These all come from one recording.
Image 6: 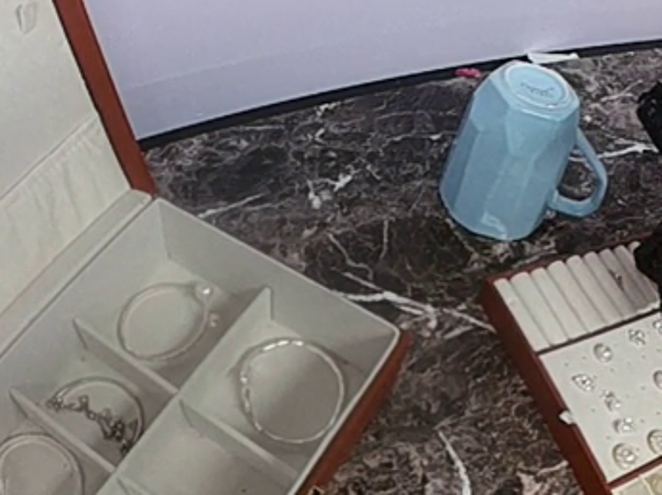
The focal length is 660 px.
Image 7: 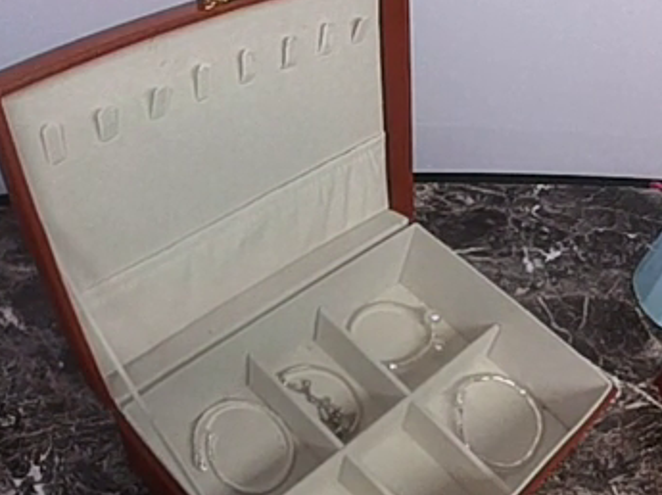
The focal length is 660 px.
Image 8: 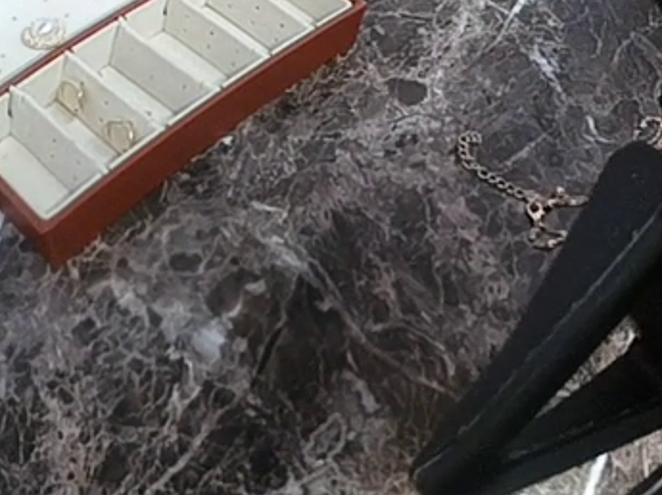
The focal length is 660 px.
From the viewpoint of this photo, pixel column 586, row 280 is 110 mm away.
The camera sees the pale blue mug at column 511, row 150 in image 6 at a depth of 408 mm.
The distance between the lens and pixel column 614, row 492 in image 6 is 327 mm.
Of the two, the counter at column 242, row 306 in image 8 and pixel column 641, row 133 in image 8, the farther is pixel column 641, row 133 in image 8.
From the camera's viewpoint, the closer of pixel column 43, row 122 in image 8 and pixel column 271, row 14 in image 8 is pixel column 43, row 122 in image 8.
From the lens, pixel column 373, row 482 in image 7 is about 327 mm away.
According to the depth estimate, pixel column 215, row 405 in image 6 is 361 mm from the camera.
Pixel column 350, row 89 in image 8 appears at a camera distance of 261 mm.
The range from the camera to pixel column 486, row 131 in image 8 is 265 mm.
